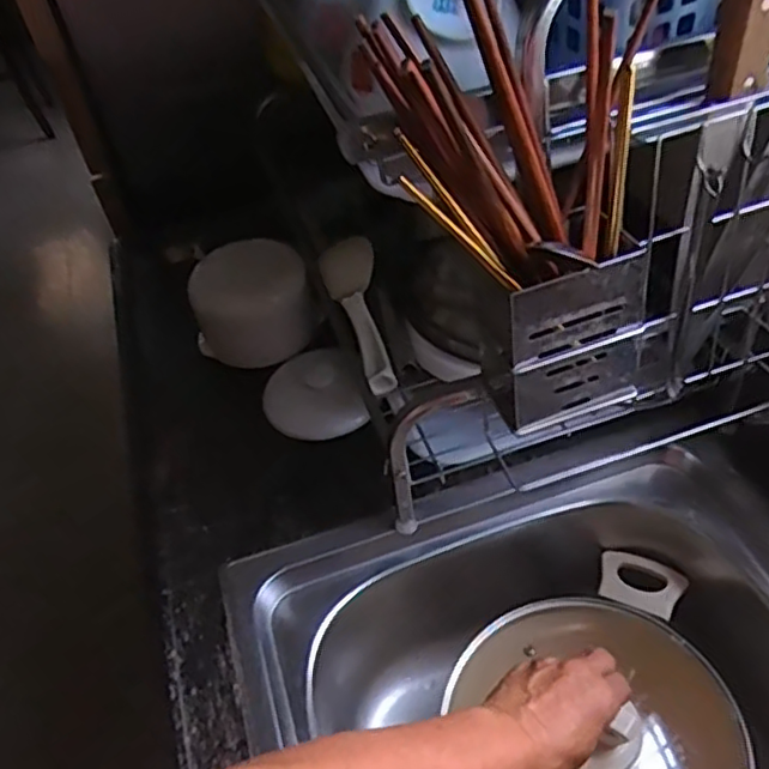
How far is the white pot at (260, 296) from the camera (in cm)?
76.5
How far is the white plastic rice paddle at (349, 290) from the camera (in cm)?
70.4
